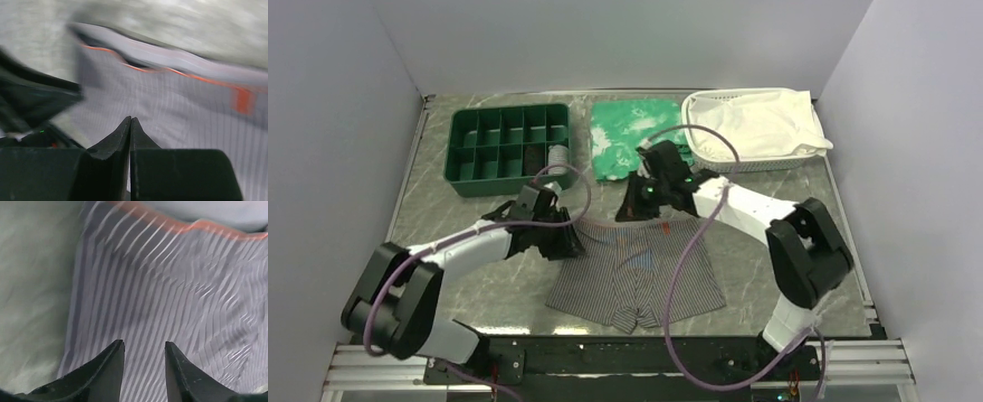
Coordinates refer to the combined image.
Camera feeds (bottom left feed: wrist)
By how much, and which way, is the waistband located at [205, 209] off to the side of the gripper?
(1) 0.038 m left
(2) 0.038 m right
2
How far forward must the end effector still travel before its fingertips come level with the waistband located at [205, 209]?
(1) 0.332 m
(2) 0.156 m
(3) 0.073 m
3
